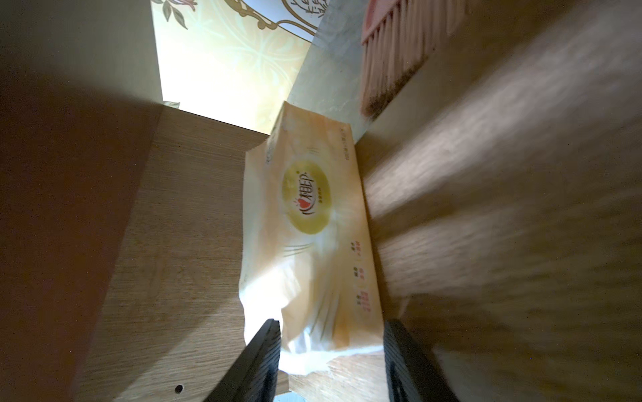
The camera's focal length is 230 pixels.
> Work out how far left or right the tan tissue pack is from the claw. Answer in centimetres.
left by 0.3 centimeters
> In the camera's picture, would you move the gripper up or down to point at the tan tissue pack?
up
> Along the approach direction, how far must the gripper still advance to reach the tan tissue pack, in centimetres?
roughly 2.3 centimeters
